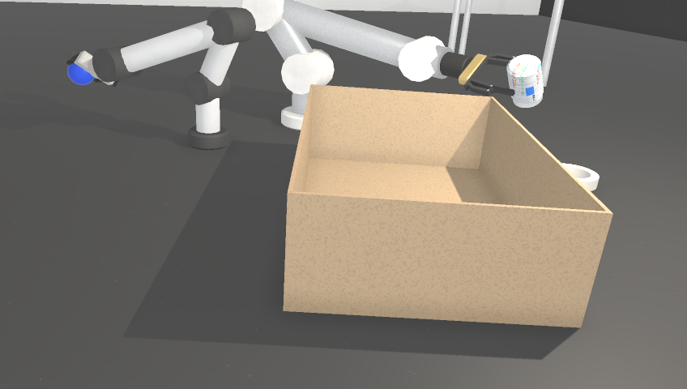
- Give the 3D distance separating the jar seen at [526, 80] and pixel [352, 302].
- About 0.751 metres
- Find the difference in distance from the camera, the jar seen at [526, 80] versus pixel [511, 378].
- About 0.593 metres
- depth from camera for pixel [333, 29]
- About 1.443 metres
